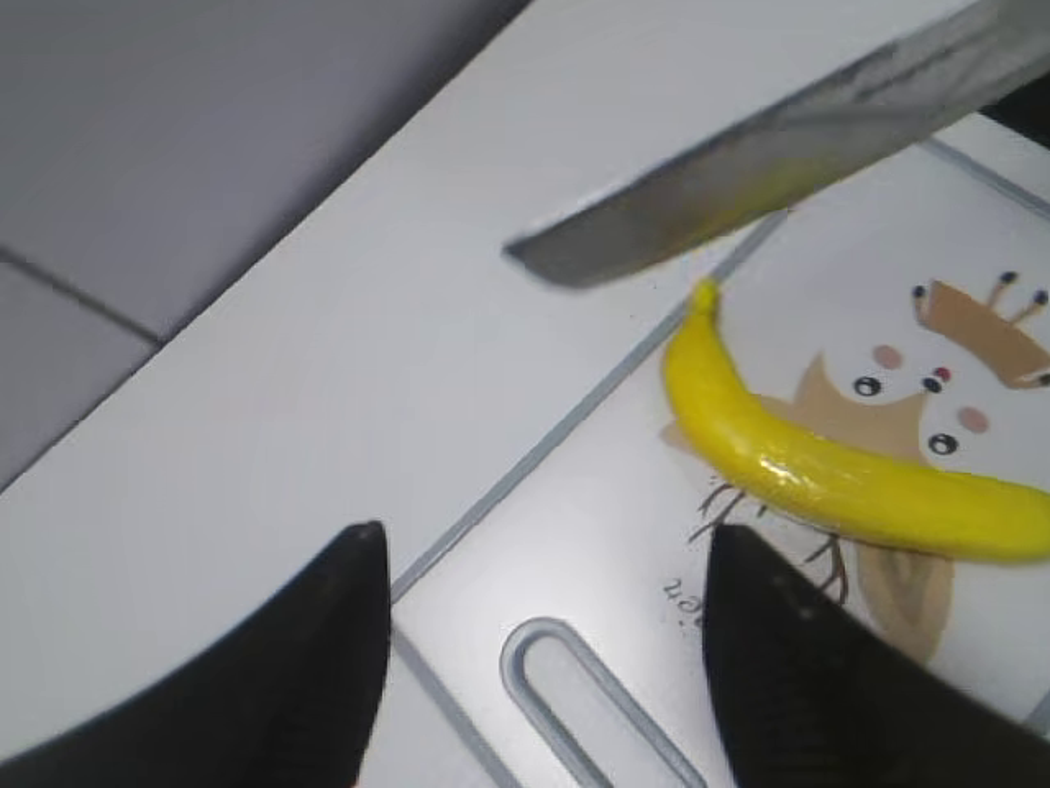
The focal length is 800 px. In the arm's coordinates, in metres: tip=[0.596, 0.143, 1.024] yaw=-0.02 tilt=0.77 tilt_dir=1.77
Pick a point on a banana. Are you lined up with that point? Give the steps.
Banana: pixel (876, 499)
Spot straight below the gripper: (650, 662)
Offset right in the picture ≈ 0.091 m
Offset up in the picture ≈ 0.058 m
Picture right, in the arm's axes = (cos(yaw), sin(yaw)) = (cos(-0.02), sin(-0.02)) = (1.000, -0.020)
Picture up, in the arm's axes = (-sin(yaw), cos(yaw)) = (0.020, 1.000)
Move = offset right × picture right + offset up × picture up = 0.091 × (1.000, -0.020) + 0.058 × (0.020, 1.000) = (0.092, 0.056) m
New position = tip + move = (0.596, 0.143) + (0.092, 0.056) = (0.688, 0.199) m
Length of the move = √(0.092² + 0.056²) = 0.108 m
Lined up (within 0.02 m)? 0.108 ≥ 0.02, so no
